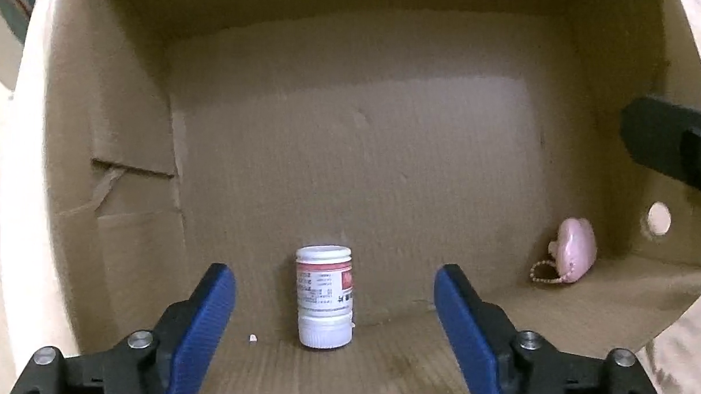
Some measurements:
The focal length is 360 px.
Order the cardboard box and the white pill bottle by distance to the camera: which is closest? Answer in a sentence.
In the depth comparison of the cardboard box and the white pill bottle, the closer one is the white pill bottle.
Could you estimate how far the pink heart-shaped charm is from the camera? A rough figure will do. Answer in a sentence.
The pink heart-shaped charm is at a depth of 16 cm.
